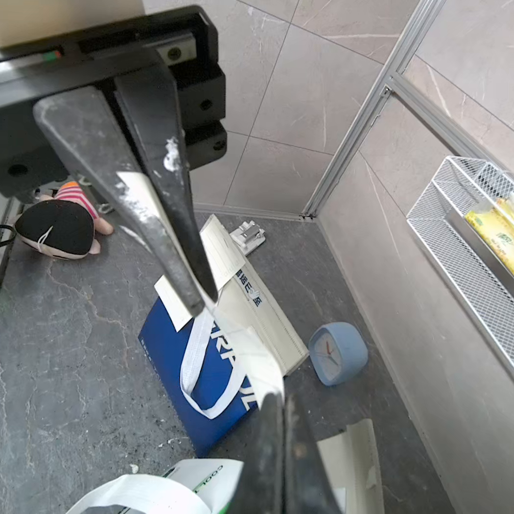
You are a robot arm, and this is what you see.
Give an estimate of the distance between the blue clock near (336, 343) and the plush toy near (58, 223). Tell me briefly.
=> Roughly 50.4 cm.
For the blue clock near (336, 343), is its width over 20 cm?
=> no
